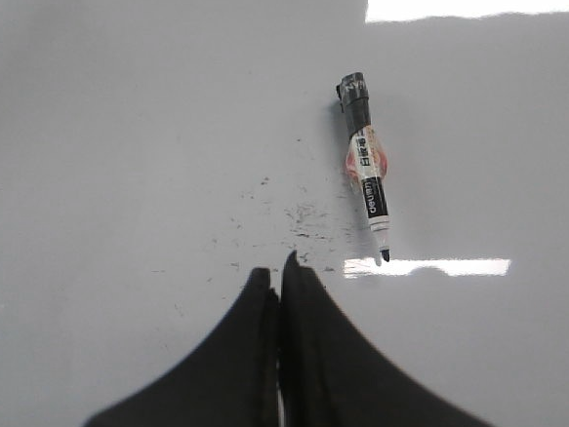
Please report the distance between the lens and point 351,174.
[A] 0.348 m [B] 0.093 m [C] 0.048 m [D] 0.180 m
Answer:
A
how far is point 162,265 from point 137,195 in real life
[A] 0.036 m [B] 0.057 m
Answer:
B
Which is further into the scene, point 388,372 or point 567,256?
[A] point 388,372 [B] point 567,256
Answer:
B
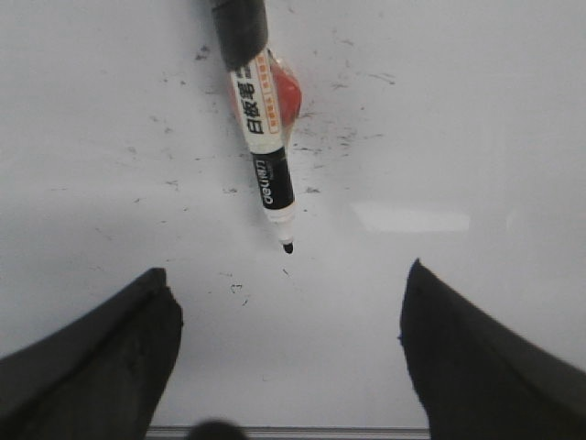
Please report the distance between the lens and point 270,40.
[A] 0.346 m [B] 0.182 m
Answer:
B
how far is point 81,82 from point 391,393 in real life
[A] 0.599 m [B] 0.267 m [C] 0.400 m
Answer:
B
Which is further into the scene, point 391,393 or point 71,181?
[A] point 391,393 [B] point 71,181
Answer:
A
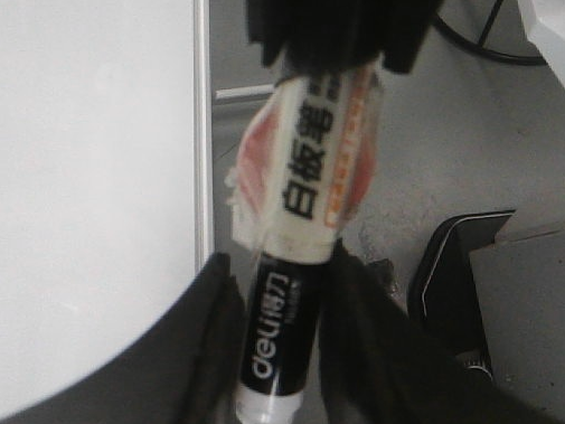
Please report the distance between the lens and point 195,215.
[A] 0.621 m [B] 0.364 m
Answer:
B
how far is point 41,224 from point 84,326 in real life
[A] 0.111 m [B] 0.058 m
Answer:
B
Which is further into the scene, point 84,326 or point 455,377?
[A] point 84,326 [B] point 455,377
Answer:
A
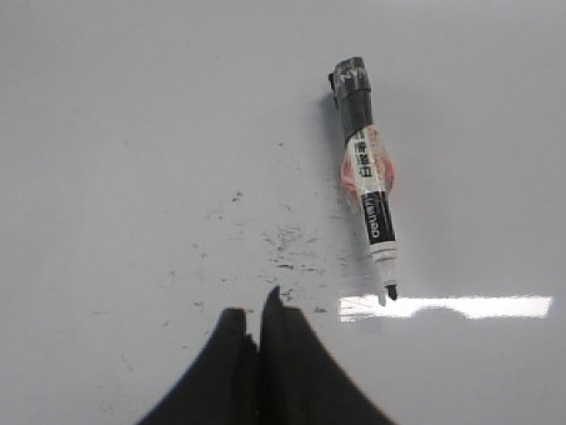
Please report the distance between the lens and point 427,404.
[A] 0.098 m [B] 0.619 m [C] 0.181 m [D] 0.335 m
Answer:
D
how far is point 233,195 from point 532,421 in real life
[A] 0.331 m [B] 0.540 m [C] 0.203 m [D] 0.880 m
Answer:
C
